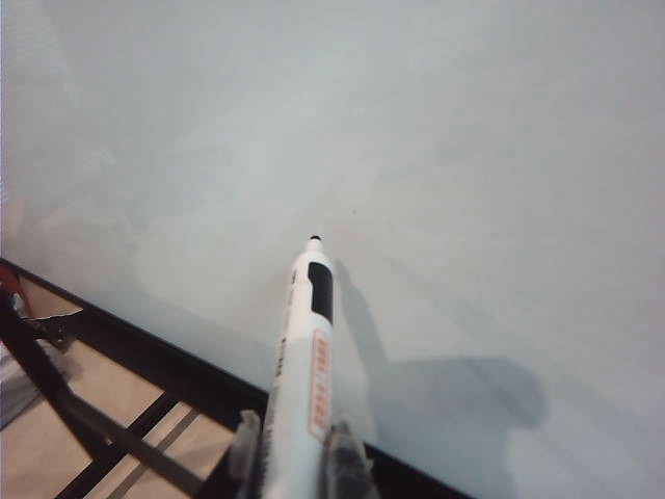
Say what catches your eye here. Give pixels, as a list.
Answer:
- white pen (303, 355)
- whiteboard (468, 156)

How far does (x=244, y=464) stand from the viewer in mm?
83

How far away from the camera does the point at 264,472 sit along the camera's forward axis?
8.9 centimetres
